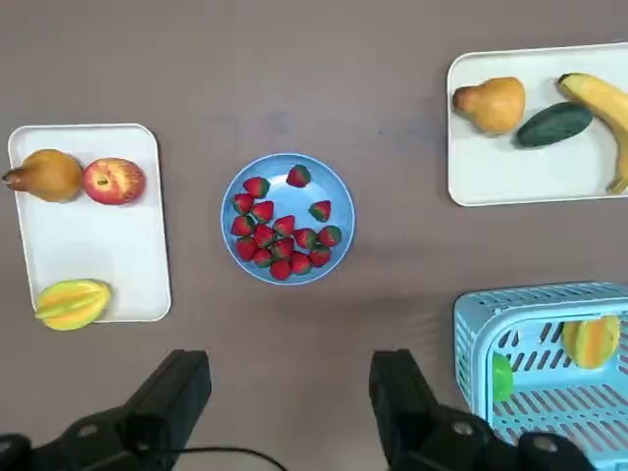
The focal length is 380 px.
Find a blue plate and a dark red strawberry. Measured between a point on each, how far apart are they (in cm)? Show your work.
Blue plate: pixel (290, 200), depth ~ 57.6 cm
Dark red strawberry: pixel (256, 185), depth ~ 54.8 cm
Offset across the image ~ 5.1 cm
Depth offset = 57.6 - 54.8 = 2.8 cm
Straight-line distance = sqrt(offset across the image**2 + depth offset**2) = sqrt(5.1**2 + 2.8**2) = 5.8 cm
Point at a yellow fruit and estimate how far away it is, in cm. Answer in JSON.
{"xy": [592, 340], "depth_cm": 56.5}
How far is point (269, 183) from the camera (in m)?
0.571
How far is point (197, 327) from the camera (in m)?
0.615
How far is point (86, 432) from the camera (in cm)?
9.0
